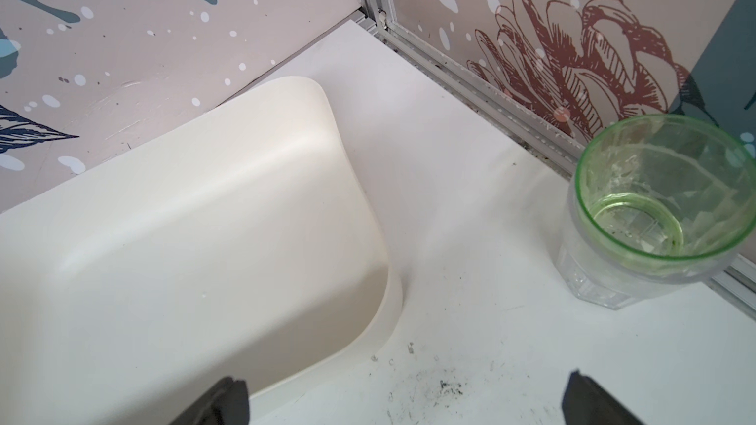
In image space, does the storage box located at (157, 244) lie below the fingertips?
No.
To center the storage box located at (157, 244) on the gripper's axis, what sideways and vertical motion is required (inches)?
It's 10.4 inches to the left and 4.2 inches down in the gripper's frame.
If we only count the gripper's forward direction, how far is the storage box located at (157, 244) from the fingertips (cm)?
About 23.4 centimeters, forward only.
